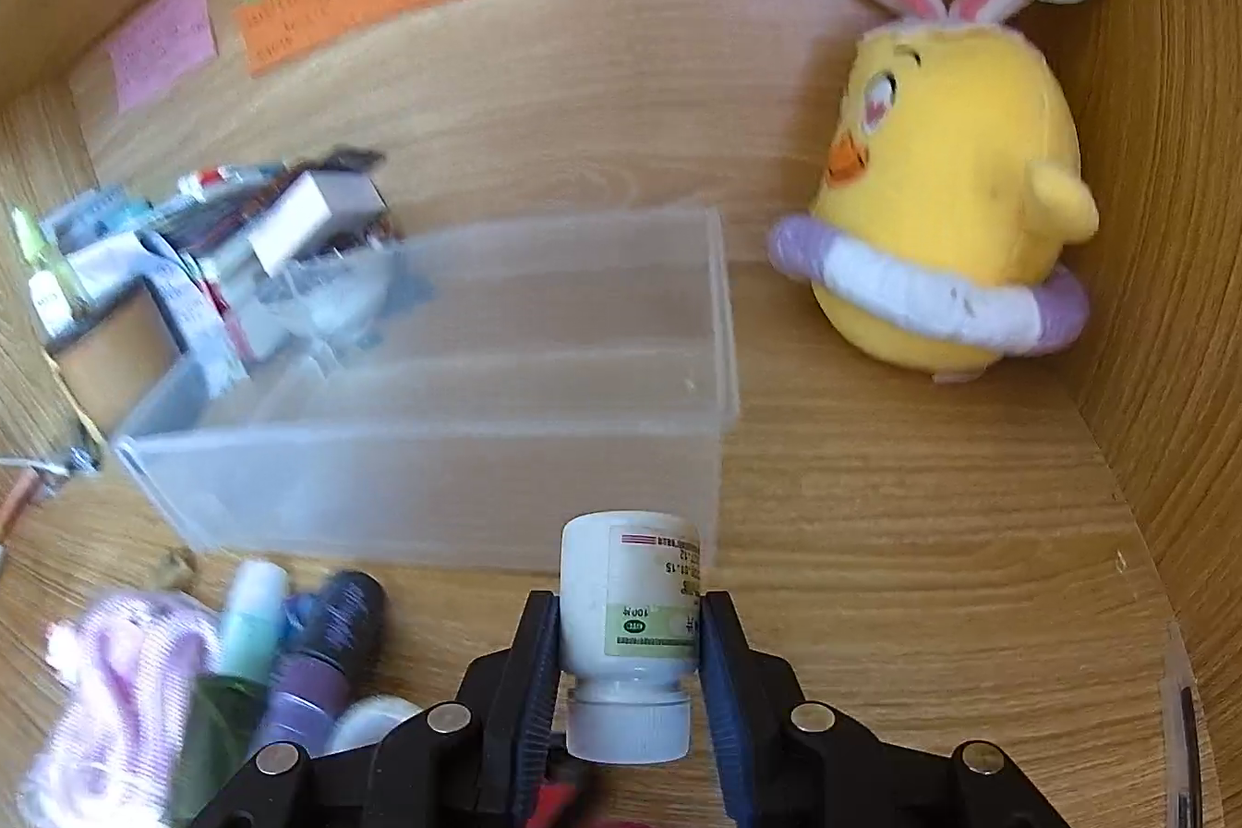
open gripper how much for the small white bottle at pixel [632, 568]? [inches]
1.0 inches
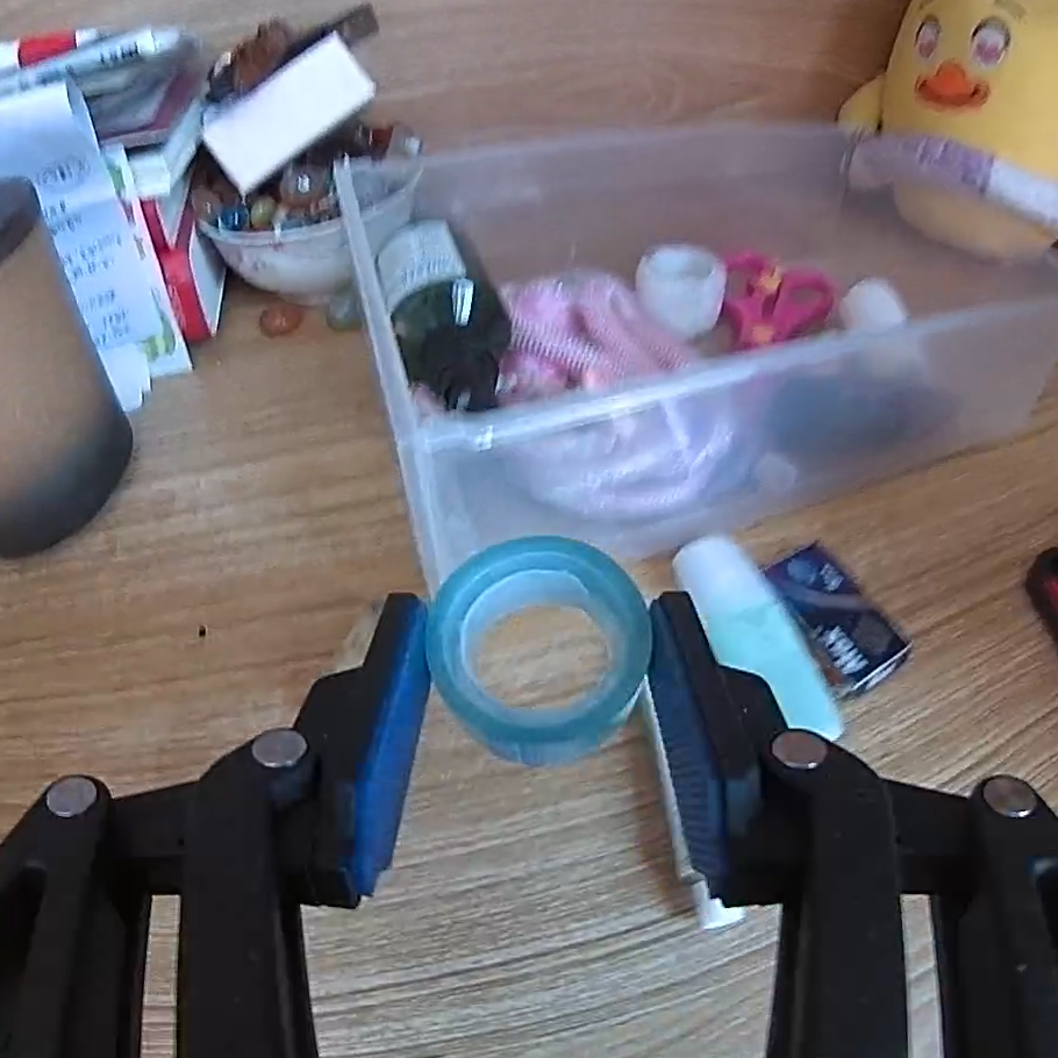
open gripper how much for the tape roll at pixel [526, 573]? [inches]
1.5 inches
